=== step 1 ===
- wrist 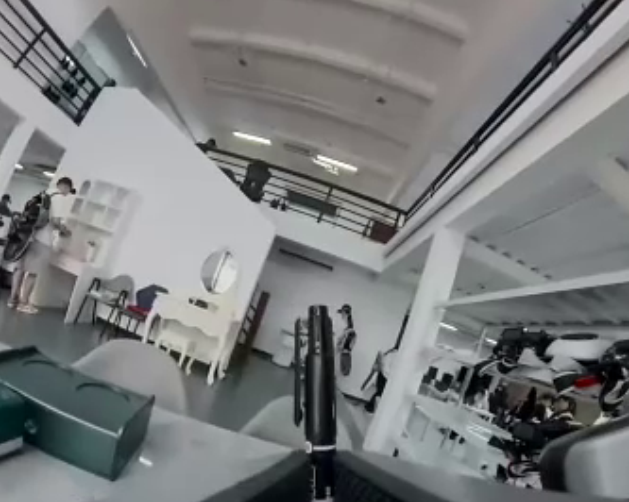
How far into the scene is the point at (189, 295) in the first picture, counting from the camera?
11.0 feet.
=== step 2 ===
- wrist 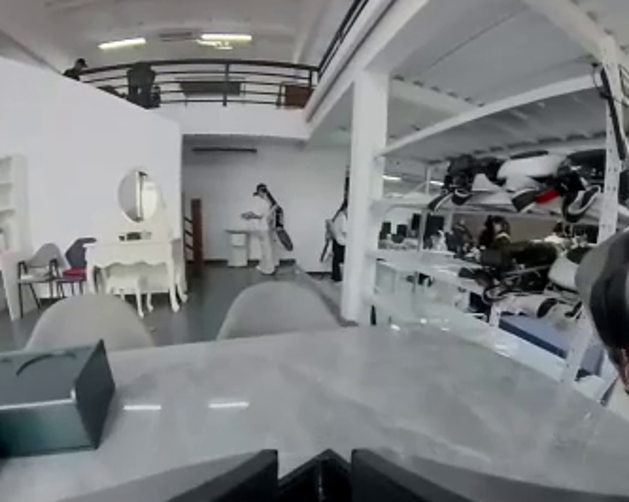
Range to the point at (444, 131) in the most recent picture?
5.4 feet.
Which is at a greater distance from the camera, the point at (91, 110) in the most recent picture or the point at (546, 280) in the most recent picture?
The point at (91, 110) in the most recent picture.
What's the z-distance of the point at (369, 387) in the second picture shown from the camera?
1.3 feet.
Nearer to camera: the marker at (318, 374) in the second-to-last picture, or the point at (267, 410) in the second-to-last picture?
The marker at (318, 374) in the second-to-last picture.
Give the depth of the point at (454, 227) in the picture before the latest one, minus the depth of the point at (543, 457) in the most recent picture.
8.5 feet.
